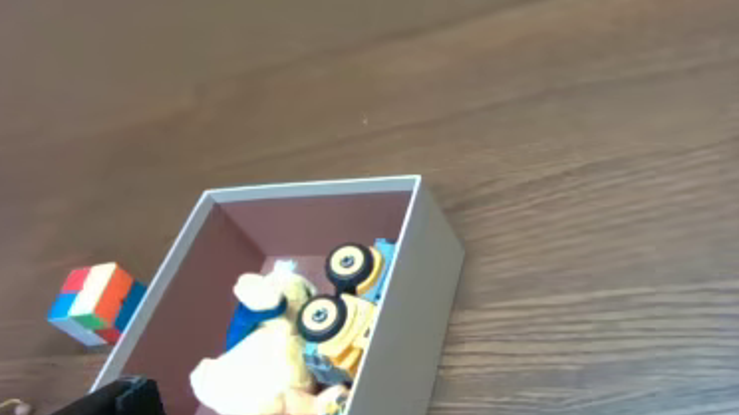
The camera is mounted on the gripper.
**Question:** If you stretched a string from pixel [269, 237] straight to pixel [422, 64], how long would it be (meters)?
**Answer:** 0.260m

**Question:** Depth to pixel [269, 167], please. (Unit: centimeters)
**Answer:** 67.7cm

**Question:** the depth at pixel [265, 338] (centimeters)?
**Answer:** 44.9cm

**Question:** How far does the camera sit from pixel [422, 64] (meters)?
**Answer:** 0.681m

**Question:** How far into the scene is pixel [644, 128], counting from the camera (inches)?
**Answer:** 19.3in

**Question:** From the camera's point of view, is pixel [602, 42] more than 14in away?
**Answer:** yes

